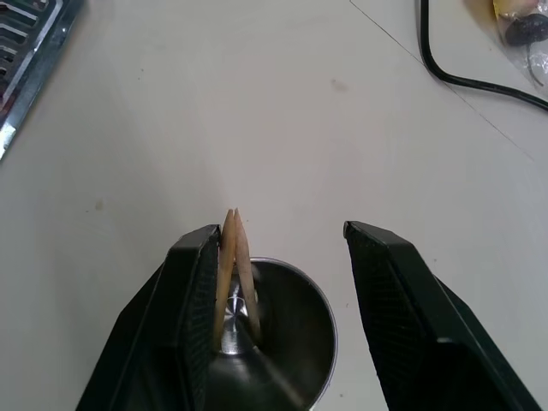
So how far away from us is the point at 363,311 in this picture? The depth is 8.9 cm.
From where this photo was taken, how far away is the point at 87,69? About 22.2 cm from the camera.
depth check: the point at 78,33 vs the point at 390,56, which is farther The point at 390,56 lies farther out.
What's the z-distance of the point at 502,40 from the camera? Roughly 29.5 cm from the viewpoint.
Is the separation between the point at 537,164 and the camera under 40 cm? Yes.
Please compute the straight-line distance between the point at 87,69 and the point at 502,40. Around 34.0 cm, point to point.
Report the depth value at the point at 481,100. I'd say 28.0 cm.
